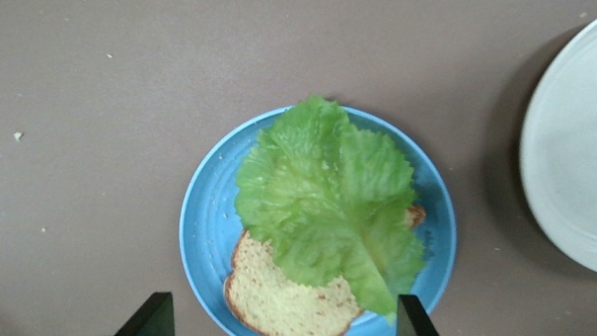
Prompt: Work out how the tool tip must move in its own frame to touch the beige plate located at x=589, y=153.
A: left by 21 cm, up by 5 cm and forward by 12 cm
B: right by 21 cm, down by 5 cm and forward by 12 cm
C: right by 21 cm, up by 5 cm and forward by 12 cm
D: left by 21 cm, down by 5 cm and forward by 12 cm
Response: C: right by 21 cm, up by 5 cm and forward by 12 cm

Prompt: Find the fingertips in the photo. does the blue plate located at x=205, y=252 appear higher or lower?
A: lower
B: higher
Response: B: higher

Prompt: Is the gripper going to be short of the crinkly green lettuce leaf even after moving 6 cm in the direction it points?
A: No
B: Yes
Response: B: Yes

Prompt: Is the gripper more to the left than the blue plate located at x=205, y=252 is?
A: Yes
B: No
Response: B: No

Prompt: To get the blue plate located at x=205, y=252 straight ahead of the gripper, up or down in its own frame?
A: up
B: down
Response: B: down

